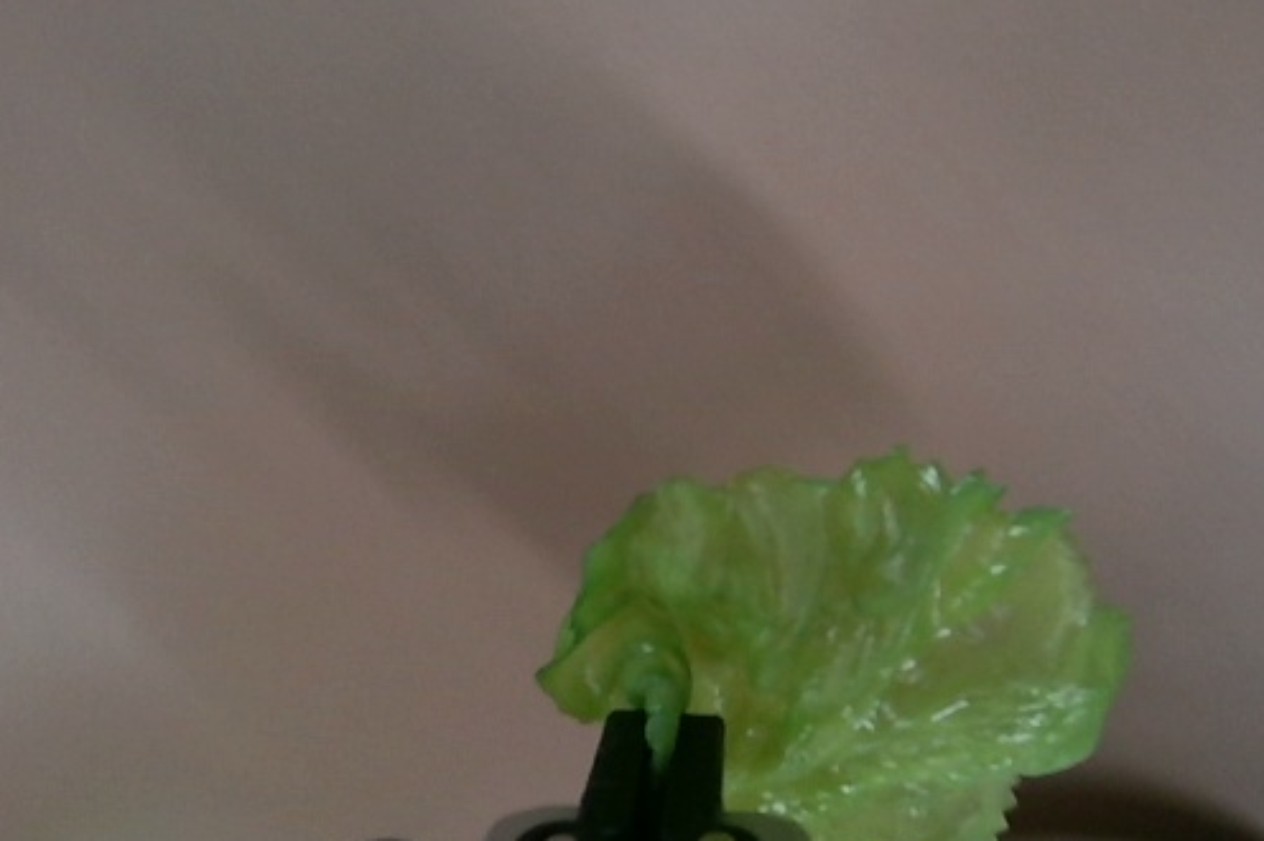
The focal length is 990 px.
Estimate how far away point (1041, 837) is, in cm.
29.1
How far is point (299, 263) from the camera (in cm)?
29.6
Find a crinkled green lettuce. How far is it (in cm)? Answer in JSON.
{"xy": [905, 651], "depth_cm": 16.4}
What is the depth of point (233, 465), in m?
0.321
